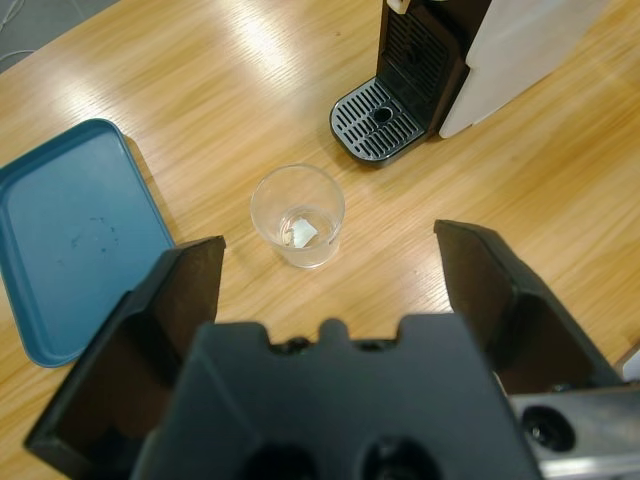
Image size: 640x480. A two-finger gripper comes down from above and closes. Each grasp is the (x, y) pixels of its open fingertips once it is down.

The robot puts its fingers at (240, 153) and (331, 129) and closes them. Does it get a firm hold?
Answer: No

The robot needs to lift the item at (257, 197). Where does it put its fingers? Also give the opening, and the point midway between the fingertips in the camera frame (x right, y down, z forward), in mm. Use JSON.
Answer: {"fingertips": [[247, 226], [345, 188]], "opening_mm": 90, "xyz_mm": [-26, -45, 255]}

